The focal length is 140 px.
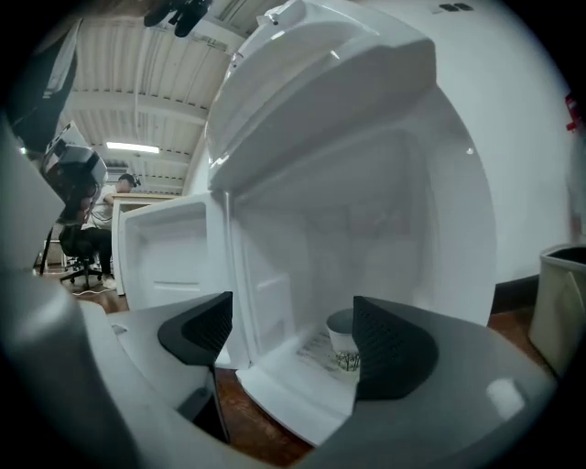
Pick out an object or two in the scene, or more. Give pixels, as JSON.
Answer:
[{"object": "cup", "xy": [344, 341]}]

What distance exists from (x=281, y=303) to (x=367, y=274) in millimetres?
178

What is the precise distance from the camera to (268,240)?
0.26m

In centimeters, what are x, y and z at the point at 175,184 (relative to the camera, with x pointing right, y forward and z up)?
(-454.0, 428.2, 172.6)

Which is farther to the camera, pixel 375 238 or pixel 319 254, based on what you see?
pixel 319 254

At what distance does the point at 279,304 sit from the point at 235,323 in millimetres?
91

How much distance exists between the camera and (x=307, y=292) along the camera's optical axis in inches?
11.83

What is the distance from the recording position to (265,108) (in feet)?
0.30

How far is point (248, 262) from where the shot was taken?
231mm

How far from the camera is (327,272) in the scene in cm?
29.3

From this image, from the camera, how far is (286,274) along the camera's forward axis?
0.899 ft

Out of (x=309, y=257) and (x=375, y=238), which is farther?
(x=309, y=257)

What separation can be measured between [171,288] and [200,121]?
3.25 m

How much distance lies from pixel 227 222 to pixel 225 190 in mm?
56

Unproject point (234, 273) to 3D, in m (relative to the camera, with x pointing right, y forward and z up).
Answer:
(-0.095, 0.215, -0.075)

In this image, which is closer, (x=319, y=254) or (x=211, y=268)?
(x=211, y=268)

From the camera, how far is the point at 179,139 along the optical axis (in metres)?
2.56

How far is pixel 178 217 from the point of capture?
24.4cm
